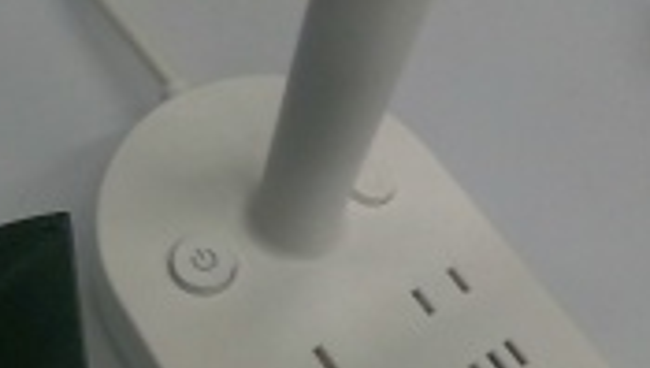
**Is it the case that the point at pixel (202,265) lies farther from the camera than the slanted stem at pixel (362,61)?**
yes

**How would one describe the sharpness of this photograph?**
Soft and somewhat blurry

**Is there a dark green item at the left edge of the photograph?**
Yes, a dark green item is visible at the left edge.

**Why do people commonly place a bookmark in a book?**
A bookmark allows a reader to find the page where reading stopped.

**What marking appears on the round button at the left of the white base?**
A power symbol

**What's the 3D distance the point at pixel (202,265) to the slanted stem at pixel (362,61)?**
0.073 m

